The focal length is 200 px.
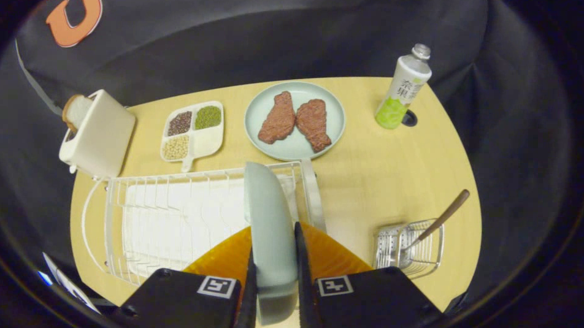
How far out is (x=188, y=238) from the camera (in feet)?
1.00

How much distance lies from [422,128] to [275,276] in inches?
19.04

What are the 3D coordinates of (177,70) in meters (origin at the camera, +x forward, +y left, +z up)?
(0.454, 0.342, 0.318)

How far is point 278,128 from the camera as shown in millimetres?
395

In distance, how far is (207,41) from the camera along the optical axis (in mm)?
385

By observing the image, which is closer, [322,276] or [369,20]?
[322,276]

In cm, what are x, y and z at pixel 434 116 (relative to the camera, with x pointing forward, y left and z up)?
(41.8, -39.5, 13.7)

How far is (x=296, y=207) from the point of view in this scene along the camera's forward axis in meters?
0.33

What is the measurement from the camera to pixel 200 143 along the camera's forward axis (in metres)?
0.39

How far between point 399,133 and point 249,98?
377 mm

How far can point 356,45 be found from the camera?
43.2 centimetres

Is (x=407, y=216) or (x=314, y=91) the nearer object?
(x=407, y=216)

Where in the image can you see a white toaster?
(96, 134)

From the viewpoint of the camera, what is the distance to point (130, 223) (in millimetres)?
309

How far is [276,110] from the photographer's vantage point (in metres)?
0.41

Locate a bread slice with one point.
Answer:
(75, 111)

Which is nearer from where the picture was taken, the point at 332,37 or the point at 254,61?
the point at 332,37

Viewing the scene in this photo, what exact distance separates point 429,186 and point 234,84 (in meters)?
0.63

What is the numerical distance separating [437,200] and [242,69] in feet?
2.09
